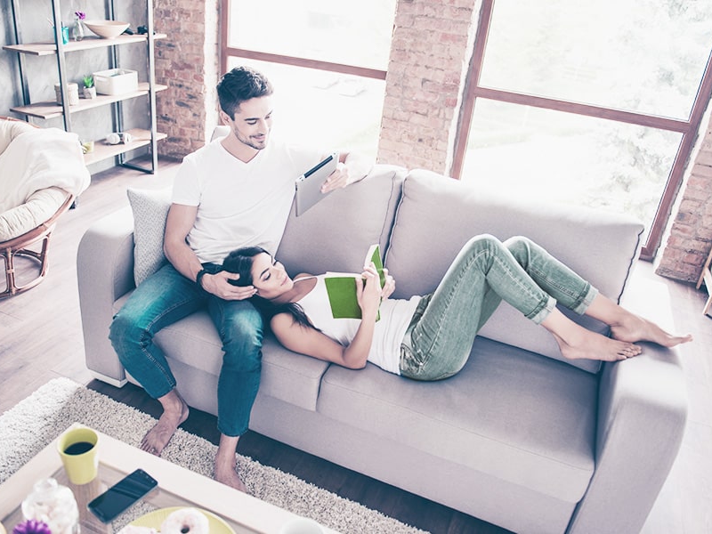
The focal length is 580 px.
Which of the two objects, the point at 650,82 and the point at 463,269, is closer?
the point at 463,269

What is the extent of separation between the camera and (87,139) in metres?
4.18

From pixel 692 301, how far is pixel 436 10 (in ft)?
7.62

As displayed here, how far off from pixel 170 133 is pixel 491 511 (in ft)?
13.3

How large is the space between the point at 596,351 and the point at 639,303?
33 cm

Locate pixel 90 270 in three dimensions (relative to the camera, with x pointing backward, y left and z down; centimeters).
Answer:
(-202, 95, 1)

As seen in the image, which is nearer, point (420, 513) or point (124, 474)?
point (124, 474)

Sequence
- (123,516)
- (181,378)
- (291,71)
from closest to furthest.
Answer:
1. (123,516)
2. (181,378)
3. (291,71)

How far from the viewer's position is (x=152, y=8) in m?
4.31

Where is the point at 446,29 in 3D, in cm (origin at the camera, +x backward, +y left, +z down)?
(-368, -57, -150)

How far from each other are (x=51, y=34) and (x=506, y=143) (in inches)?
122

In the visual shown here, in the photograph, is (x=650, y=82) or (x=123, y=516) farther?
(x=650, y=82)

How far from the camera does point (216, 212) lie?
6.83 feet

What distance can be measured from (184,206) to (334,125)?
104 inches

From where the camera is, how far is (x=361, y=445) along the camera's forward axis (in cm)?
187

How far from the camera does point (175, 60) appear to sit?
14.9ft

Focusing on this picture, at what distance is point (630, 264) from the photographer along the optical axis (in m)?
1.95

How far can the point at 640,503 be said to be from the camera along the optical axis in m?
1.58

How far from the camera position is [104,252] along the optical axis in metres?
1.99

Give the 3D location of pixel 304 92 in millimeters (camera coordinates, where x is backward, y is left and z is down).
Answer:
(-4480, 402, -1364)

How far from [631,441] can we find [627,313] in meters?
0.46

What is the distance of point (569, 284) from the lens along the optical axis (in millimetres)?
1843

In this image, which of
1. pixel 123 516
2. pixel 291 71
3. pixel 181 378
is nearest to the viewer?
pixel 123 516
